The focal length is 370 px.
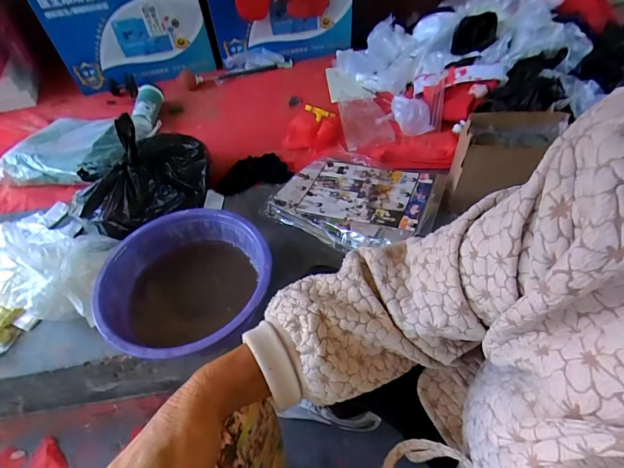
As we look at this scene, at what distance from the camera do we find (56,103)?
1.198 m

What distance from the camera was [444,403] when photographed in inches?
13.84

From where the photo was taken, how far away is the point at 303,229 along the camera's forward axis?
78.3 cm

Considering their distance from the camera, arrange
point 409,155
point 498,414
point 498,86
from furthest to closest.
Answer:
1. point 498,86
2. point 409,155
3. point 498,414

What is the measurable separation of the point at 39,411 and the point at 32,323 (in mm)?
209

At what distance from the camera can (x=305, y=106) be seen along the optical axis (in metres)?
1.026

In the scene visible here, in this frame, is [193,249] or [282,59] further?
[282,59]

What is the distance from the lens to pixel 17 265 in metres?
0.630

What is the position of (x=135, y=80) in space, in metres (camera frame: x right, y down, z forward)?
(-0.583, -0.508, 1.216)

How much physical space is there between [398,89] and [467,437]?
106.4 cm

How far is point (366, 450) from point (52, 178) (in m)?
0.933

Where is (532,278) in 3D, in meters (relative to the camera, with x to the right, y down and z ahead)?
(0.124, 0.025, 0.208)

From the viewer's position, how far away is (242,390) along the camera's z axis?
0.908 ft

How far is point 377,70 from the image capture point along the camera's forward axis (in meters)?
1.143

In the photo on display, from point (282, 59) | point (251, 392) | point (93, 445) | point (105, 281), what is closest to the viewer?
point (251, 392)

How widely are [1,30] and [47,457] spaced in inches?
47.52

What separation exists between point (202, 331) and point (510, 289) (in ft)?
1.787

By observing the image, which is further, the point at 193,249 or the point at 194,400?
the point at 193,249

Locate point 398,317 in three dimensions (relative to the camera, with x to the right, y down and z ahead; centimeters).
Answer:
(6.9, 6.6, 29.3)

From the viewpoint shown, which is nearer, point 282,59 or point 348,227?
point 348,227

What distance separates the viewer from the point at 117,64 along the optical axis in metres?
1.177

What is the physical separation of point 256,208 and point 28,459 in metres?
0.656

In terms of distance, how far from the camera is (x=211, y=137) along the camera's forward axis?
1.109 metres
